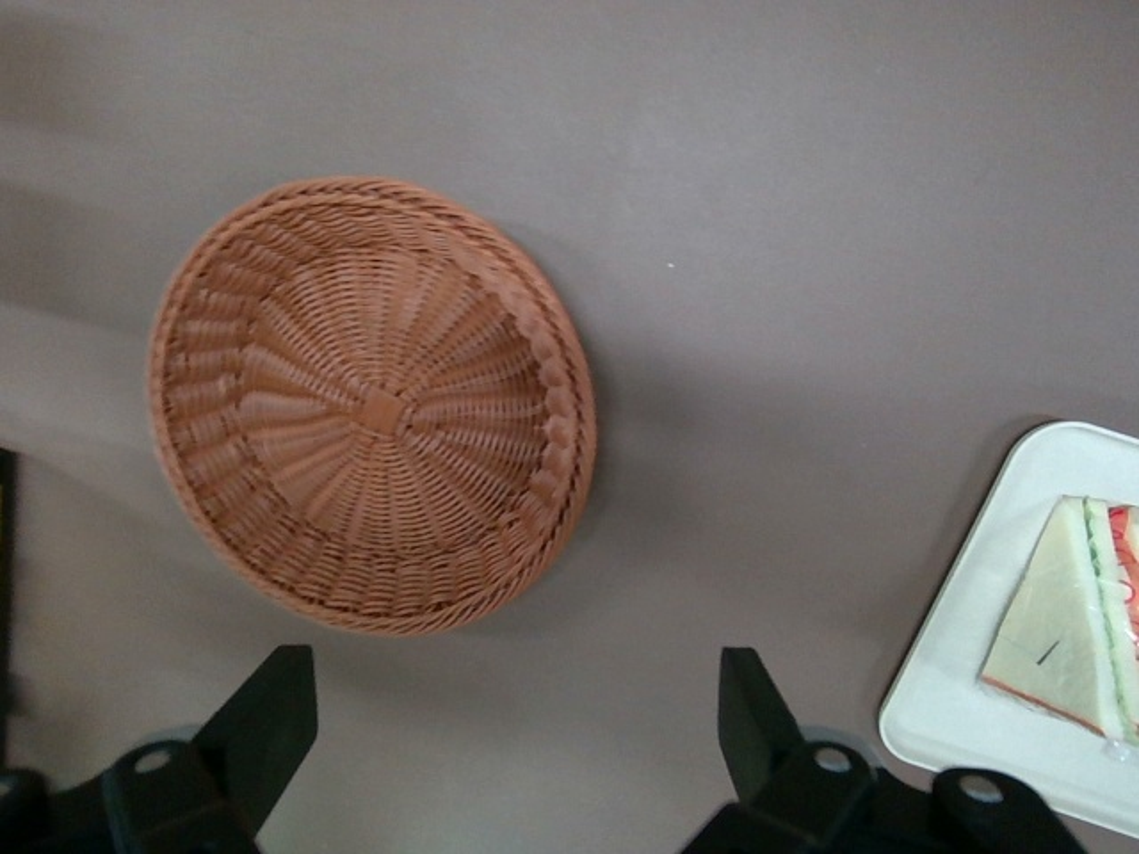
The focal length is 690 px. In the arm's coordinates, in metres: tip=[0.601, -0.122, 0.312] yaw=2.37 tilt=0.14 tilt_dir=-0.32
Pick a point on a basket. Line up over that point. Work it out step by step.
Basket: pixel (374, 392)
Spot straight below the gripper: (611, 410)
Error right in the picture ~ -0.161 m
Error up in the picture ~ 0.012 m
Picture right, in the arm's axes = (cos(yaw), sin(yaw)) = (cos(2.37), sin(2.37)) = (-0.717, 0.697)
Picture up, in the arm's axes = (-sin(yaw), cos(yaw)) = (-0.697, -0.717)
Move = error right * picture right + error up * picture up = -0.161 * (-0.717, 0.697) + 0.012 * (-0.697, -0.717) = (0.107, -0.121) m
Goal = tip + move = (0.601, -0.122) + (0.107, -0.121) = (0.708, -0.243) m
Length of the move = sqrt(0.107**2 + (-0.121)**2) = 0.162 m
Already lined up (within 0.02 m)? 0.162 >= 0.02, so no
